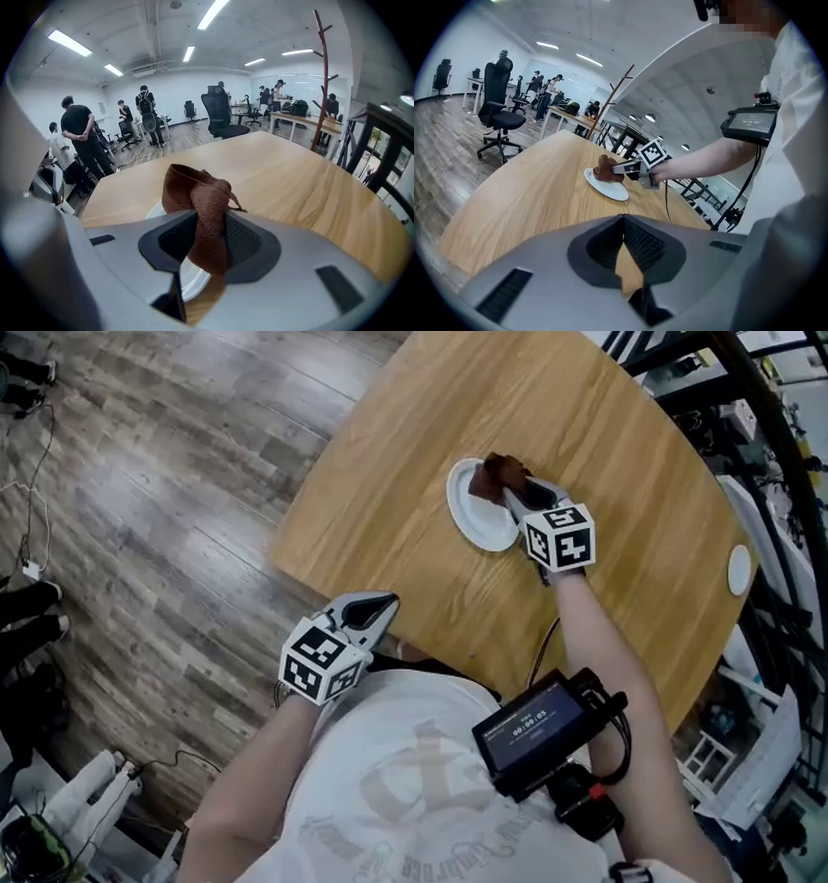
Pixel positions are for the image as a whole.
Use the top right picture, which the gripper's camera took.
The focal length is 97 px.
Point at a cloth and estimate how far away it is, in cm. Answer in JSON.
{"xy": [603, 169], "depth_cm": 32.8}
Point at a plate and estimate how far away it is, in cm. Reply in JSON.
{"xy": [606, 187], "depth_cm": 33.1}
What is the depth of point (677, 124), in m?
5.100
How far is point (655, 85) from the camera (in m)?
3.261
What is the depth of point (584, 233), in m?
0.061
